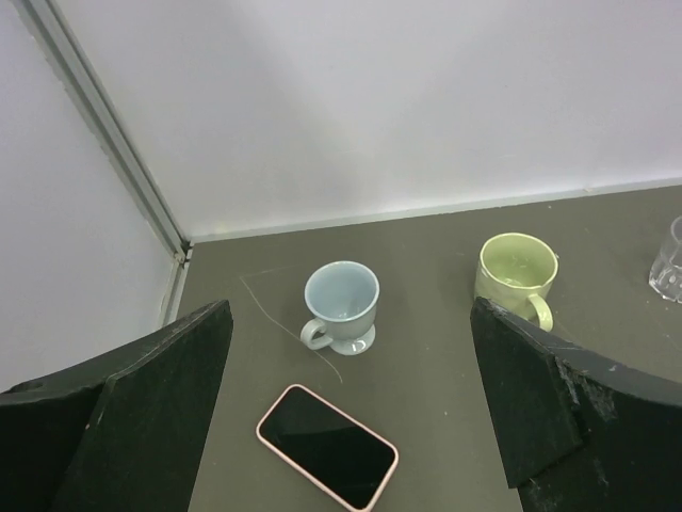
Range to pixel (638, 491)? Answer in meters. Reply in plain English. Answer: The camera is separated from pixel (638, 491) by 0.065m.
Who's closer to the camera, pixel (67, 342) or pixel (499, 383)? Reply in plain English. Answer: Measured from the camera, the closer of pixel (67, 342) and pixel (499, 383) is pixel (499, 383).
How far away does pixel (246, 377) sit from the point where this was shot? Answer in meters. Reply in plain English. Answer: The z-distance from the camera to pixel (246, 377) is 0.523m.
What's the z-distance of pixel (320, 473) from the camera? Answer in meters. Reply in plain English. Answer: From the viewpoint of this photo, pixel (320, 473) is 0.428m away.
